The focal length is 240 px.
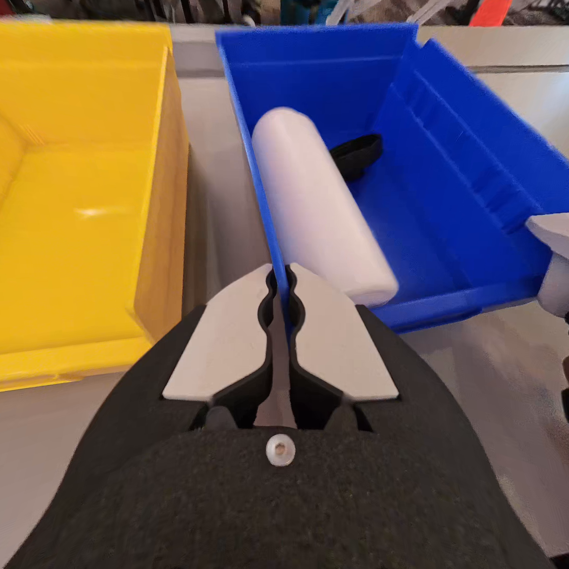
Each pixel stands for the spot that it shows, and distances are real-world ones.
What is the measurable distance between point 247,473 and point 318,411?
0.031 m

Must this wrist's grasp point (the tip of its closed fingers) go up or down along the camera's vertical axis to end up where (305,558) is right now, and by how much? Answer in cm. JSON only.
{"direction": "down", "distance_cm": 5.2}

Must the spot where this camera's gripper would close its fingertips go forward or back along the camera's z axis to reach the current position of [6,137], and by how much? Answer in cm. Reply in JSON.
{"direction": "forward", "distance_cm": 11.6}

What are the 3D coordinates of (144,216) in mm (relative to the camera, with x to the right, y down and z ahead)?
(-75, -36, 128)

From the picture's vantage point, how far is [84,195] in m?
0.258

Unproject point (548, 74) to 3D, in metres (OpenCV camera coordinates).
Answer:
(0.471, -0.374, 0.426)

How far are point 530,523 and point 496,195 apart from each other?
0.784ft

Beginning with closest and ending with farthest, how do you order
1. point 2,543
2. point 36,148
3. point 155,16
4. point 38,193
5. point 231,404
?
1. point 231,404
2. point 2,543
3. point 38,193
4. point 36,148
5. point 155,16

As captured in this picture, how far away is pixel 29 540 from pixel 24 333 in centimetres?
22.8

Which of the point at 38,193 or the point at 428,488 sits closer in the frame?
the point at 428,488

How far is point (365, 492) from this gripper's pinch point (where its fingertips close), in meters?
0.112

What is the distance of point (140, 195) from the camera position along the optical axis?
26.2 centimetres

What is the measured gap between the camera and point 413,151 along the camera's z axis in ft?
0.893

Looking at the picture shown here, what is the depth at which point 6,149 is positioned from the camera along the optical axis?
258 millimetres

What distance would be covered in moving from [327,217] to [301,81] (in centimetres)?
20.6

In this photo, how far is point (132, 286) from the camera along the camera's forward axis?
11.1cm

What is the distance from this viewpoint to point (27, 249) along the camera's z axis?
0.227 m

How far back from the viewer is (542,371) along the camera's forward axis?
20.4 centimetres

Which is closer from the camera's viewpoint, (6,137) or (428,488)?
(428,488)

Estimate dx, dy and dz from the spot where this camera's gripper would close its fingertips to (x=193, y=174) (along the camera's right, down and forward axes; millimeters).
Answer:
(-106, -121, 139)

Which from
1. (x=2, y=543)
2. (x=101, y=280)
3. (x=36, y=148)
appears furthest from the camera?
(x=36, y=148)

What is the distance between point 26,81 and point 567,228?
0.469 metres

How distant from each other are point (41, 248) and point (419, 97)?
1.352 ft

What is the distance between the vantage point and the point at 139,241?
0.398 ft

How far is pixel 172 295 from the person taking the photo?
6.83 inches

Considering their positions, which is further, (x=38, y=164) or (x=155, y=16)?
(x=155, y=16)

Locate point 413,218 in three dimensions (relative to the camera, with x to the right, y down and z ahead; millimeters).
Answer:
(144, -74, 267)
